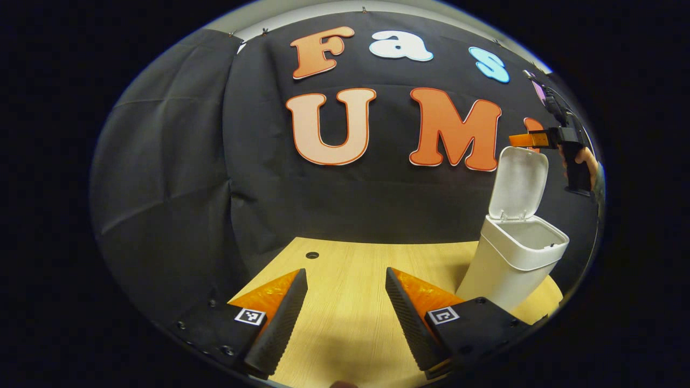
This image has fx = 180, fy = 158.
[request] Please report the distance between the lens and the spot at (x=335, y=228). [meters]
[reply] The depth is 0.696 meters.
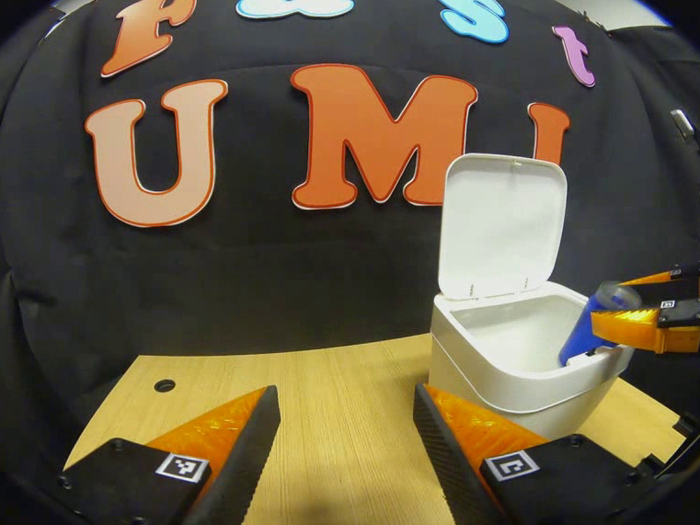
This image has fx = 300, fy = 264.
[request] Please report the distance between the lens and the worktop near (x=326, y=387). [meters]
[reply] The depth is 0.559 meters.
